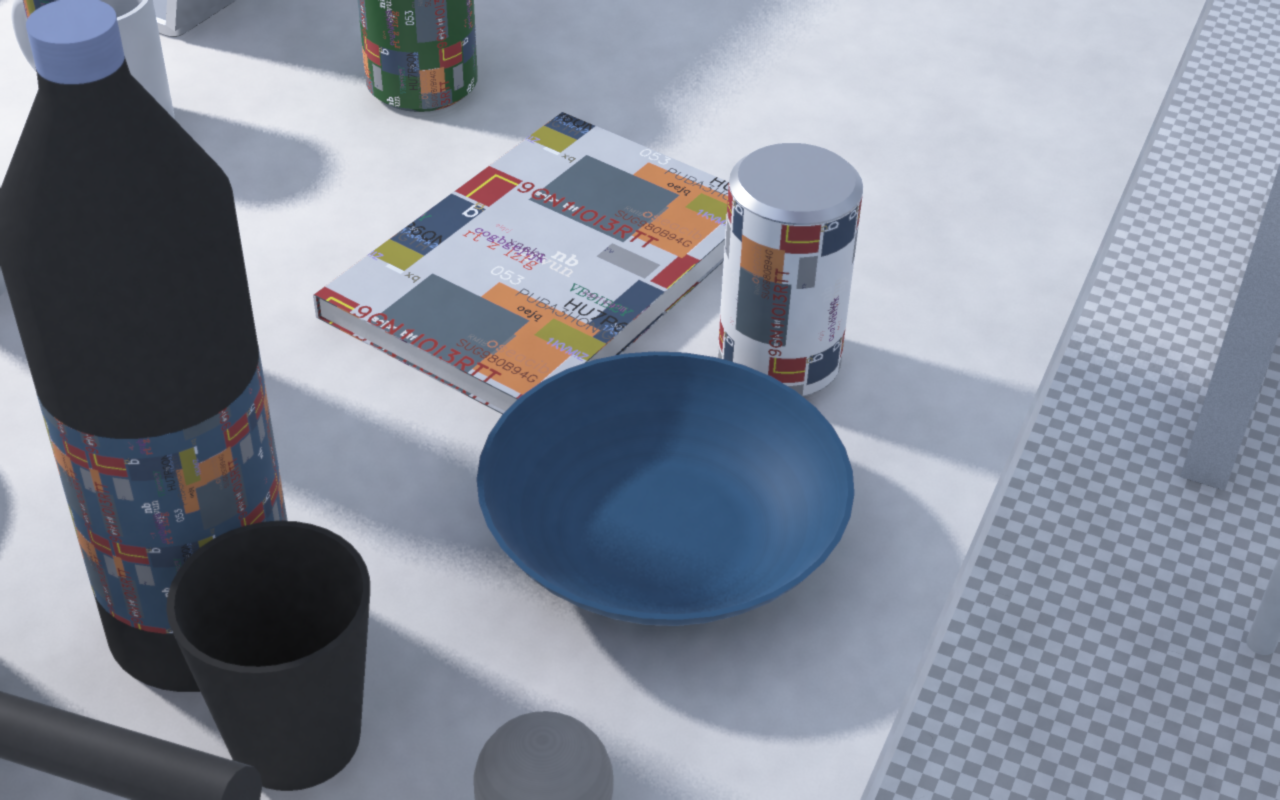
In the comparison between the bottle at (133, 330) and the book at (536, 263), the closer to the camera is the bottle.
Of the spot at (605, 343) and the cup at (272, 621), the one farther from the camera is the spot at (605, 343).
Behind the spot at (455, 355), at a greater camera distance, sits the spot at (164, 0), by 26.9 centimetres.
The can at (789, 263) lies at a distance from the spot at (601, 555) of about 16.9 centimetres.
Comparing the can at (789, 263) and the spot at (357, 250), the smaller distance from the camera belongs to the can at (789, 263).
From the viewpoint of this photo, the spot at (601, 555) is 84.5 centimetres away.
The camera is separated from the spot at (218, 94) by 113.6 centimetres.
